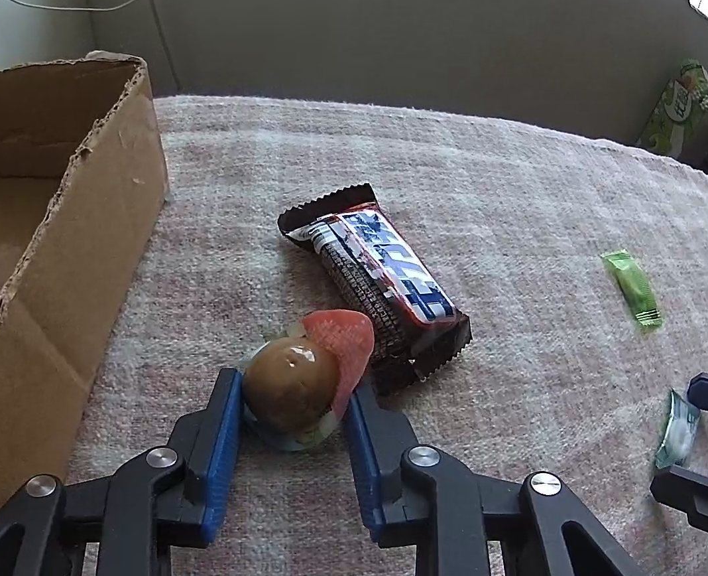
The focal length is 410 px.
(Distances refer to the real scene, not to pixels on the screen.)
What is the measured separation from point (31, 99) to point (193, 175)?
88 millimetres

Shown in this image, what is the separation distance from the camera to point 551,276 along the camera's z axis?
0.571ft

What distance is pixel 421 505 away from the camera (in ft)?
0.24

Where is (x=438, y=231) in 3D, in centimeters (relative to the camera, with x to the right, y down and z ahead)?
(3.8, -2.5, 17.6)

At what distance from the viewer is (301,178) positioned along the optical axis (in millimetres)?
181

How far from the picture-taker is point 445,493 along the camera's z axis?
71mm

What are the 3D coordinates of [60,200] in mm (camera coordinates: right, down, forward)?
(-66, -20, 74)

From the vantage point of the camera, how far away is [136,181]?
121 millimetres

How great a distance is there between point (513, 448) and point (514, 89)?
69.4cm

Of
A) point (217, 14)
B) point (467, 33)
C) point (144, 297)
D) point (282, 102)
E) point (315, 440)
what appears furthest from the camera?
point (467, 33)

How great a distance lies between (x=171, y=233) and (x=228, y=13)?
0.50 m

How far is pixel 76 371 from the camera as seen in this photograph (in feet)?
0.31

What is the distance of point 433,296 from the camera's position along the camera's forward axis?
0.13 meters

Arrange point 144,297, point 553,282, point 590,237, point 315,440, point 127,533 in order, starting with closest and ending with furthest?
point 127,533, point 315,440, point 144,297, point 553,282, point 590,237

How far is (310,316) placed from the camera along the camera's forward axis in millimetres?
122

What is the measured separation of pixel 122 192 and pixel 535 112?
30.47 inches

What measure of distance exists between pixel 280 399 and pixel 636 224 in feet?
0.79

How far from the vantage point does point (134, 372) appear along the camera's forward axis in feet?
0.39

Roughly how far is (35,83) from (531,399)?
0.24 m

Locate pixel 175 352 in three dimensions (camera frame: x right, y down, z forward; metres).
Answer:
(-0.059, 0.022, 0.125)

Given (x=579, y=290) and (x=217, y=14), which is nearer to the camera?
(x=579, y=290)

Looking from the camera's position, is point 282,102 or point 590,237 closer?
point 590,237

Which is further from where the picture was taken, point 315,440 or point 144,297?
point 144,297
